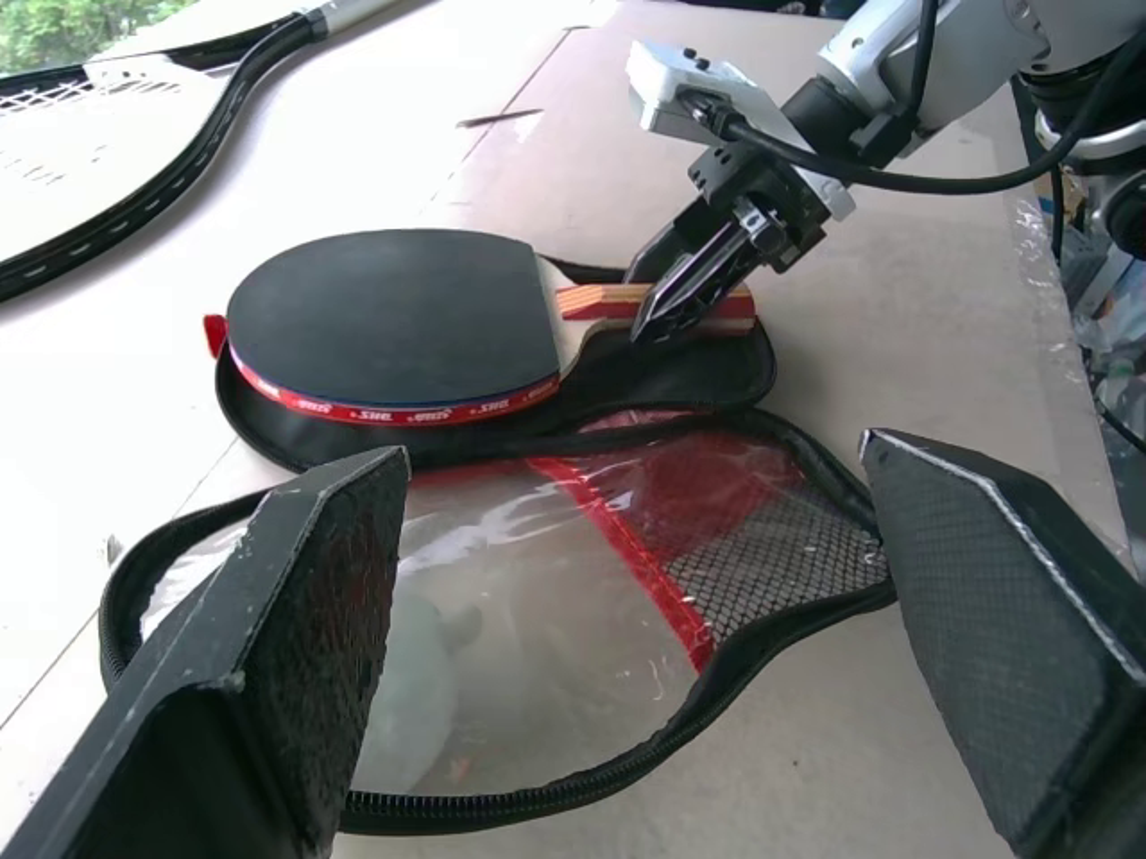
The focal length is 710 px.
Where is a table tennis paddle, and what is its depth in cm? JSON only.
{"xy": [391, 326], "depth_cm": 31.1}
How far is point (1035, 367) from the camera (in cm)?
34.5
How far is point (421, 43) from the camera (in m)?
0.608
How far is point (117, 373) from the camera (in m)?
0.338
